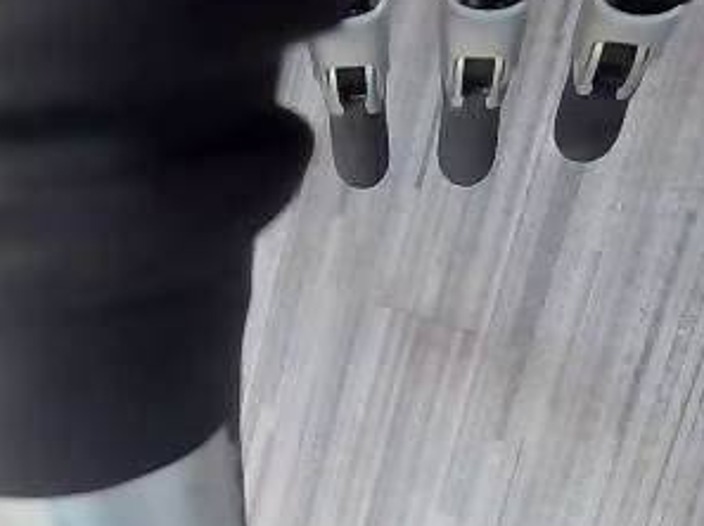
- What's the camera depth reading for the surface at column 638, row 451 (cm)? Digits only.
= 64.4
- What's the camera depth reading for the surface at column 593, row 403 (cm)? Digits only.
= 68.2
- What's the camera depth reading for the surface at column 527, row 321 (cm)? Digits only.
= 75.4
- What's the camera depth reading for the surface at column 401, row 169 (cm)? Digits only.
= 92.6
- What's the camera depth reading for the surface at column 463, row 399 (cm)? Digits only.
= 78.8
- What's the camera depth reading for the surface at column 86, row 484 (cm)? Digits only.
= 5.9
